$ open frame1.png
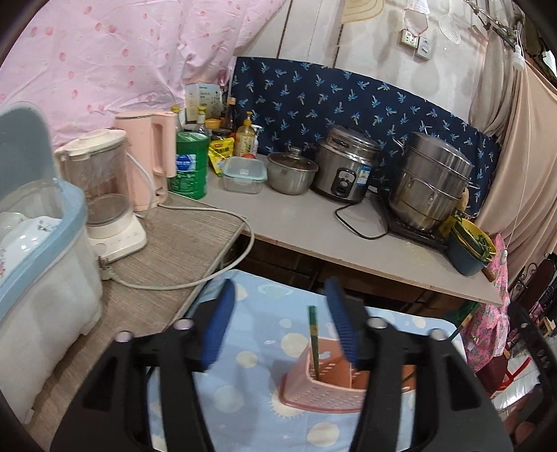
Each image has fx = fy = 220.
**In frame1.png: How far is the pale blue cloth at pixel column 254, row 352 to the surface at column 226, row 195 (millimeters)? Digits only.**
481

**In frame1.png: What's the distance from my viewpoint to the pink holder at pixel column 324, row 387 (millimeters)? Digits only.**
178

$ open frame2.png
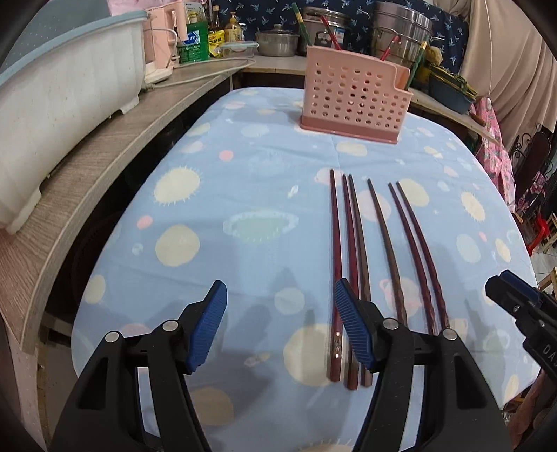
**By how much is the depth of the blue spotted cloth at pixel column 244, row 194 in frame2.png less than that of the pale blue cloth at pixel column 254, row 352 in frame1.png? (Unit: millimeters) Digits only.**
85

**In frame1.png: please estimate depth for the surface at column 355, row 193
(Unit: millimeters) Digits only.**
763

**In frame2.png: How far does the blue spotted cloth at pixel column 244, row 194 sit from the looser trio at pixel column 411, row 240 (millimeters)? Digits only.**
194

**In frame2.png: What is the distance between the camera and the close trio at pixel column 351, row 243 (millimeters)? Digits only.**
202

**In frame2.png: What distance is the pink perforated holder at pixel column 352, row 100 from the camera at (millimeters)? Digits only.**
283

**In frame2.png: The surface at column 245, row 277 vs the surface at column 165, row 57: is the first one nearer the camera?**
Yes

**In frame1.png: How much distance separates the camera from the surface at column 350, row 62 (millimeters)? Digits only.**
784

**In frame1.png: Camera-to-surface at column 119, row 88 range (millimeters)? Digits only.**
354

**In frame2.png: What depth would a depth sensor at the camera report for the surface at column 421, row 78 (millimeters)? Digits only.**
644

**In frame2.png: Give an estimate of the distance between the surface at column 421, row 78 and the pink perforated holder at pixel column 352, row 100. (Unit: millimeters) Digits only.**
801

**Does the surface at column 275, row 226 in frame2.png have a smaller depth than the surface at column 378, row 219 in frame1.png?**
Yes

